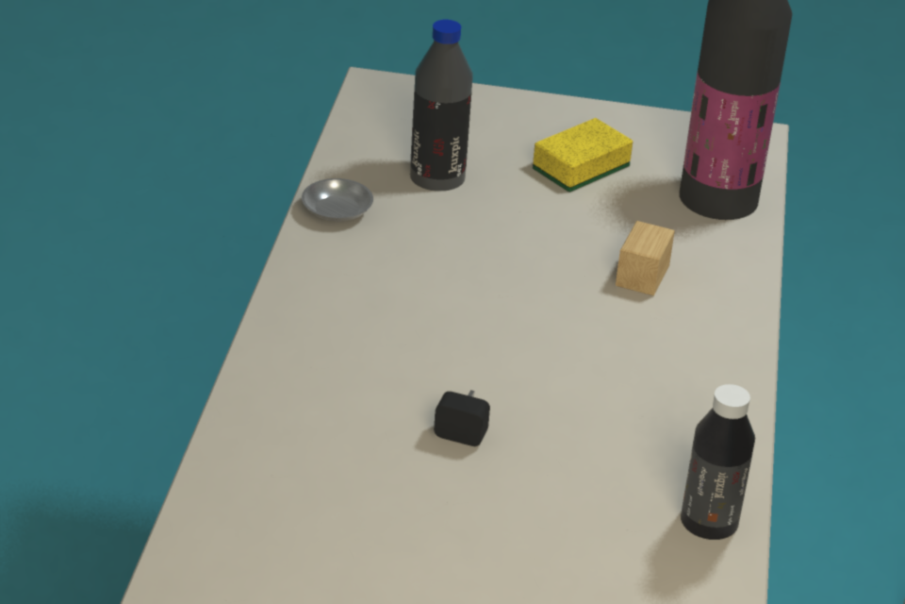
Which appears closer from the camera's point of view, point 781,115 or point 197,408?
point 197,408

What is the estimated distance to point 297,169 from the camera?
142.86 inches

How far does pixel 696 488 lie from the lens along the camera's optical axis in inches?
65.99

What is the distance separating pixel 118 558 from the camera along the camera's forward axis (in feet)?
9.09

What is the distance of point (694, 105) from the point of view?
6.793ft

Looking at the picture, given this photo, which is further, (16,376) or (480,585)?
(16,376)

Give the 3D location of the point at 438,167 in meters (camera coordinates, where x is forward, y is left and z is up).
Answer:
(2.107, 0.015, 0.146)

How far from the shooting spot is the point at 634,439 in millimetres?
1803

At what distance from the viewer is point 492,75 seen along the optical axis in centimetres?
395.6

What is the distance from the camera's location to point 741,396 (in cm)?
163.5

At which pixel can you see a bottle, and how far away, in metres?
(719,466), 1.649 metres

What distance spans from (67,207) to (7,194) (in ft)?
0.38

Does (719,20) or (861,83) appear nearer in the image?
(719,20)

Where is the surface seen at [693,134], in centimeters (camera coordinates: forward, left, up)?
(208.2, -25.8, 17.9)

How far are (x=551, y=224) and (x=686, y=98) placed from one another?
190.6 centimetres

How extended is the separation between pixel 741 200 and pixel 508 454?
1.593 ft

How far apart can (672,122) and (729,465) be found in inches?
28.22

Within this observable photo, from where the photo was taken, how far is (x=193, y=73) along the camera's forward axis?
12.779 feet

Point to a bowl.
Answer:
(337, 199)
